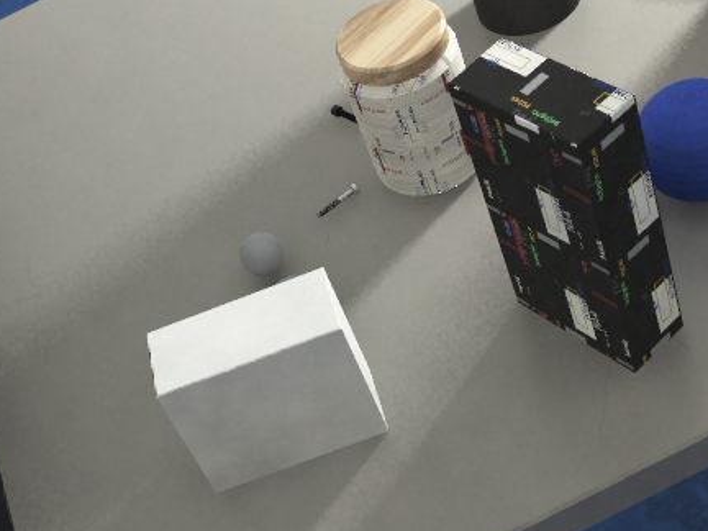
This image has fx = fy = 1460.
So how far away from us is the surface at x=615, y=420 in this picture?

Around 0.804 meters.

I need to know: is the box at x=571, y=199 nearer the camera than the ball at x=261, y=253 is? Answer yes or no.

Yes.

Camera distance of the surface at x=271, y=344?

Around 0.781 meters.

